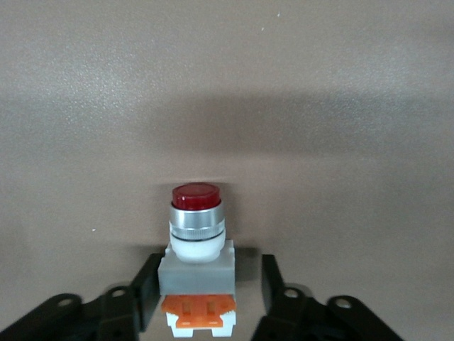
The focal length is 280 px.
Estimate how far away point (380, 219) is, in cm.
16.0
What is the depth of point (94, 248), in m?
0.156
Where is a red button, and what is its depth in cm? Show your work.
Location: (196, 195)
Opposite edges: (172, 196), (219, 196)
Span in pixels = 219 - 172 = 47 px
True span ~ 2.2 cm
Distance = focal length * true span / span in pixels = 280 * 2.2 / 47 = 13.1 cm
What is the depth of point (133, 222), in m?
0.153
